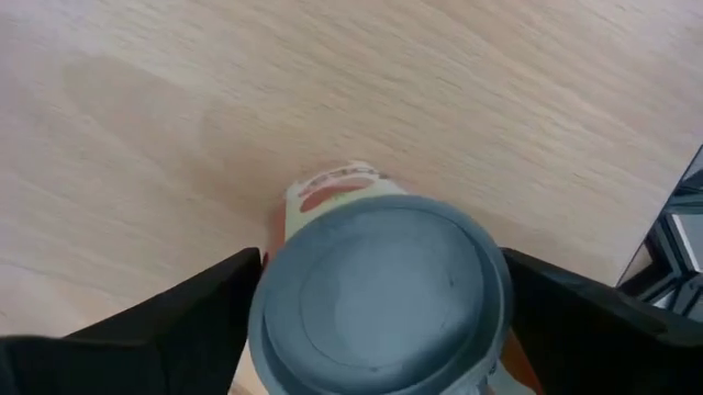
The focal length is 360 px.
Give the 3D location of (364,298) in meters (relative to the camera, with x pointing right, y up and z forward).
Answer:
(0.004, -0.026, 0.092)

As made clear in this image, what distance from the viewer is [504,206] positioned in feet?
0.481

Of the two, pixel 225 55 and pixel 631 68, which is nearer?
pixel 225 55

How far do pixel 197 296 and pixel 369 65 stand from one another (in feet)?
0.309

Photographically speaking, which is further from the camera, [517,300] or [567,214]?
[567,214]

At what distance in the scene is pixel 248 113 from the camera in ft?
0.405

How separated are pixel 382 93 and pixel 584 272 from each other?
0.123m

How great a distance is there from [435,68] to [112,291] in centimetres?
14.4

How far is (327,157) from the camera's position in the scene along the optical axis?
13.1 centimetres

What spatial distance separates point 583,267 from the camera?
160 mm

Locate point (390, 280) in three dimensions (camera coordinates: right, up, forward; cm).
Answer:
(1.1, -2.1, 9.3)

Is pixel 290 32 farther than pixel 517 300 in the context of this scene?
Yes

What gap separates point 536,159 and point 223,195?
0.405 ft

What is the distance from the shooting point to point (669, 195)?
0.158 metres

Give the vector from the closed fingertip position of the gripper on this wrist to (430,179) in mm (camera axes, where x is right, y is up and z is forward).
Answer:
(21, 26, 30)

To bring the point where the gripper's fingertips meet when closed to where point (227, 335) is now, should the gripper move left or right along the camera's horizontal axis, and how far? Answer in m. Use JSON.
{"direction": "left", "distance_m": 0.039}

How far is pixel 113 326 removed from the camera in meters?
0.060

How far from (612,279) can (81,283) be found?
22.3cm

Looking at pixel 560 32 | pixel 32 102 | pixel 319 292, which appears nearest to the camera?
pixel 319 292

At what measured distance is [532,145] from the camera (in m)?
0.142

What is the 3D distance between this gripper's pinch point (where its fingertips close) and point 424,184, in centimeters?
4.3

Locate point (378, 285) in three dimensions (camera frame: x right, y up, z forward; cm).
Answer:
(0.8, -2.3, 9.3)

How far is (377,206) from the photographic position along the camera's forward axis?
3.55 inches

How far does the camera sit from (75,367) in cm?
4.2

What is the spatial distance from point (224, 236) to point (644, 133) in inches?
6.94

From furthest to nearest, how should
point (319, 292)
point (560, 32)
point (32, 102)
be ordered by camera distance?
point (560, 32) → point (32, 102) → point (319, 292)

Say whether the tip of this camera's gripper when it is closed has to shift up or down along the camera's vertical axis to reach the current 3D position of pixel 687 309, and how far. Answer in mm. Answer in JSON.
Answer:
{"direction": "down", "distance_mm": 87}
